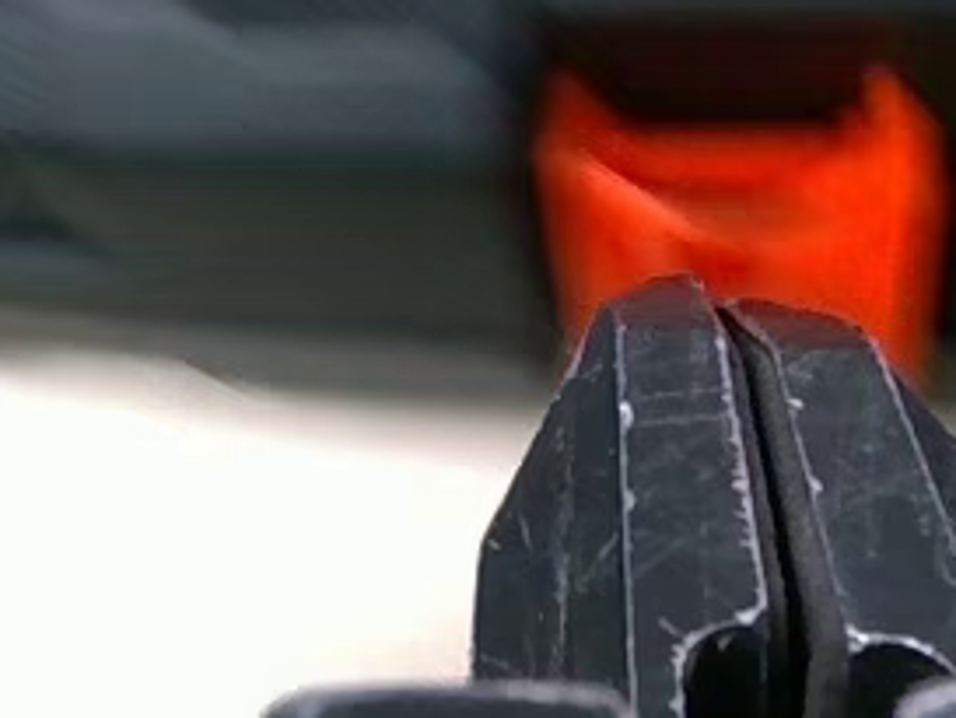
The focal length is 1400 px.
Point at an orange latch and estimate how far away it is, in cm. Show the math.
Pixel: (744, 194)
Opposite edges: (533, 174), (949, 229)
Span in pixels = √((949 − 533)² + (229 − 174)²) = 420 px
True span ≈ 3.3 cm
Depth = focal length × true span / span in pixels = 1400 × 3.3 / 420 = 11.0 cm
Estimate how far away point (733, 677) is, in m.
0.062
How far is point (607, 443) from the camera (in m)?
0.072
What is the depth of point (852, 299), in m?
0.104
